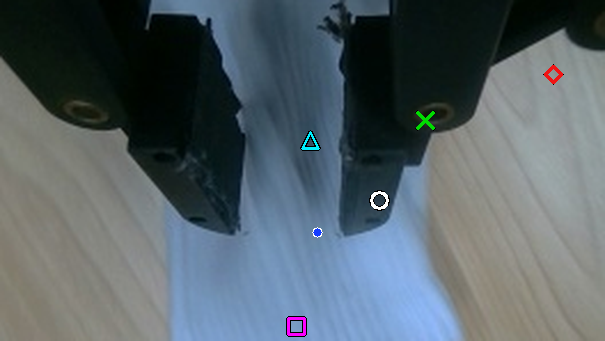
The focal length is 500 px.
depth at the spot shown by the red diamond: 12.7 cm
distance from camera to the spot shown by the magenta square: 13.0 cm
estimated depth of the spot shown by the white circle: 8.9 cm
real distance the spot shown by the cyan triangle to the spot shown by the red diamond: 6.5 cm
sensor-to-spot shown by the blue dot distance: 12.7 cm
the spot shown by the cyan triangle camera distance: 12.3 cm
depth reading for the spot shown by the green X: 7.2 cm
